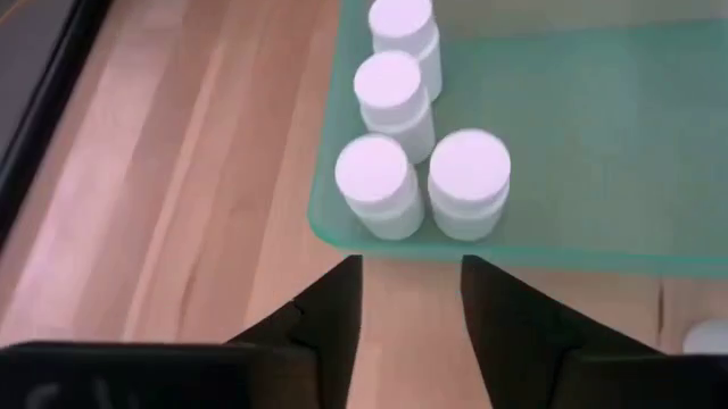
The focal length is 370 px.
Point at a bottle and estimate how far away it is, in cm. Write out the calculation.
Location: (375, 174)
Edges: (349, 207), (413, 168)
Apparent size = √((413 - 349)² + (207 - 168)²) = 75 px
Physical size ≈ 3.6 cm
Distance from the camera = focal length × physical size / apparent size = 370 × 3.6 / 75 = 17.8 cm
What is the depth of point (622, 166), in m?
0.221
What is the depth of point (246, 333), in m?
0.063
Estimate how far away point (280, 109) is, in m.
0.293
